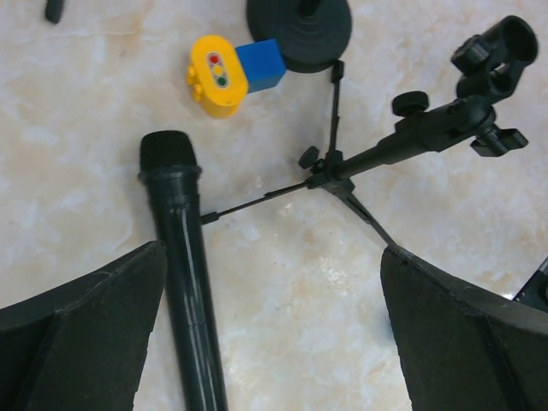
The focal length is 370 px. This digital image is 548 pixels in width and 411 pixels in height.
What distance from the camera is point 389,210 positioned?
14.97 inches

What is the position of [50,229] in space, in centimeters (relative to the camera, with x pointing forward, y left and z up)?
(28.6, 17.6, -1.9)

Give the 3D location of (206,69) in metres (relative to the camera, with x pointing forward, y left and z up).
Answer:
(0.305, 0.056, 0.112)

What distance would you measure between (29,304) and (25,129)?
0.851 feet

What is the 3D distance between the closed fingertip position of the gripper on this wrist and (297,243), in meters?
0.199

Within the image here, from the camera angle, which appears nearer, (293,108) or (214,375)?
(214,375)

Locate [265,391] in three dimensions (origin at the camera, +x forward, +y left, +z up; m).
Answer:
(0.323, 0.008, -0.163)

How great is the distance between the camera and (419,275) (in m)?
0.110

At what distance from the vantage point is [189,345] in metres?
0.278

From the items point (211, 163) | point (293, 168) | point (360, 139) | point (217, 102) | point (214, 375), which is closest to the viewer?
point (214, 375)

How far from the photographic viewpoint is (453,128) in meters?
0.187

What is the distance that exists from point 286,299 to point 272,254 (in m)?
0.042

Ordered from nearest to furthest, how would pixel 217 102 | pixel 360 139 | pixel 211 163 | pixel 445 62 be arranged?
pixel 217 102
pixel 211 163
pixel 360 139
pixel 445 62

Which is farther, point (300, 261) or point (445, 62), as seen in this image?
point (445, 62)

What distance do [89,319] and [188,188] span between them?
19.7 cm

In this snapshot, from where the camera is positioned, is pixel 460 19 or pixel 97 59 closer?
pixel 97 59

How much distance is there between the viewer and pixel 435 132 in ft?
0.643

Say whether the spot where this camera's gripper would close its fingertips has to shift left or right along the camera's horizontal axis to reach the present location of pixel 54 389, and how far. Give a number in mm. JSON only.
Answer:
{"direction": "left", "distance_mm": 43}

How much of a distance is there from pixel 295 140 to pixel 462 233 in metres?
0.213

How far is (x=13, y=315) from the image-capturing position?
76 mm

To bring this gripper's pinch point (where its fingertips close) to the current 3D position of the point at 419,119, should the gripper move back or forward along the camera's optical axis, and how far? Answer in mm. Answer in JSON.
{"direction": "forward", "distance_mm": 58}

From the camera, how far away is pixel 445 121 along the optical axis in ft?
0.617

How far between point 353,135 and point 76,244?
0.893ft

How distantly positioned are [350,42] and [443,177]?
0.579 ft

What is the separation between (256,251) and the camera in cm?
33.4

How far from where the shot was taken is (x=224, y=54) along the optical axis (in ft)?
1.021

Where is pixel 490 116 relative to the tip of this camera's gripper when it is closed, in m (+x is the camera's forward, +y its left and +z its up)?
(0.027, -0.105, 0.062)
